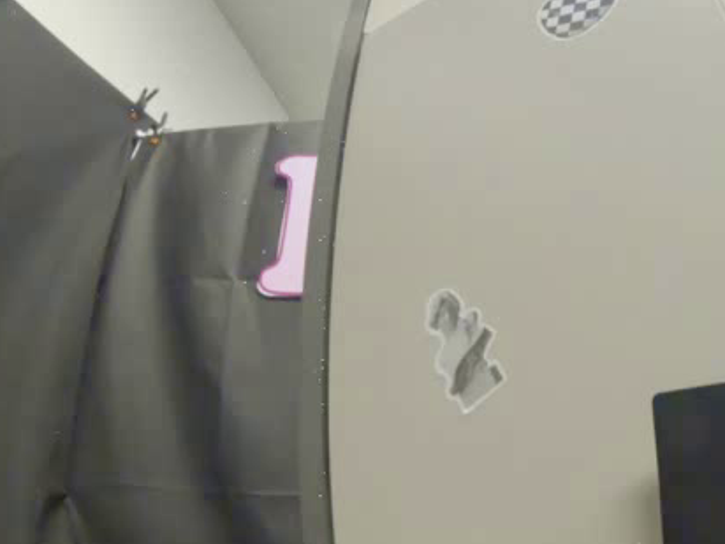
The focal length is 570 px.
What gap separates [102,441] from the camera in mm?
896

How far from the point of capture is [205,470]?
2.833 feet

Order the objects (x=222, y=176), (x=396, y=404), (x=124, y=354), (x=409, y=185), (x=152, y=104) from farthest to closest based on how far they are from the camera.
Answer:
1. (x=152, y=104)
2. (x=222, y=176)
3. (x=124, y=354)
4. (x=409, y=185)
5. (x=396, y=404)

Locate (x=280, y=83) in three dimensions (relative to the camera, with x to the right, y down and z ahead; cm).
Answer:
(-49.8, -116.3, 293.6)

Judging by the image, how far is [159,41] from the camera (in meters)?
1.928

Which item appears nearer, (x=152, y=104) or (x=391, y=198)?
(x=391, y=198)

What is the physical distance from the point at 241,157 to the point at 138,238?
0.980 feet

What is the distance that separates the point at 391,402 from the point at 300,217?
84.7 centimetres

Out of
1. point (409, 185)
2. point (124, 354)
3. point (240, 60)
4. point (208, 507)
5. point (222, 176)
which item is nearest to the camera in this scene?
point (409, 185)

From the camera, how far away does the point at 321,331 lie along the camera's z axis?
346mm

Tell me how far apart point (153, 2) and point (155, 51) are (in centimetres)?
24.5

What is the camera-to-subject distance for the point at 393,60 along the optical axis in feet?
1.307

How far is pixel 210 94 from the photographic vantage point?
89.84 inches

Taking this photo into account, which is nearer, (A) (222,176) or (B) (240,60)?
(A) (222,176)

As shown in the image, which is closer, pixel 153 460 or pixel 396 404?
pixel 396 404

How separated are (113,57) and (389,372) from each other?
6.158ft

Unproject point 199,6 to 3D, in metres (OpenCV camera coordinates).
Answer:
(-0.805, -1.332, 2.199)

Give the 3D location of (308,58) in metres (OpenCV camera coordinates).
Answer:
(-0.333, -1.235, 2.723)

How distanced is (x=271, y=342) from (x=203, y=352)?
0.426 ft

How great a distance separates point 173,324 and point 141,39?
1436 millimetres

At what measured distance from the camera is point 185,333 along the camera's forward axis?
0.995 m

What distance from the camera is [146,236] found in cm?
111.0

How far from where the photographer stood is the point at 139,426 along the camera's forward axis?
0.907 m
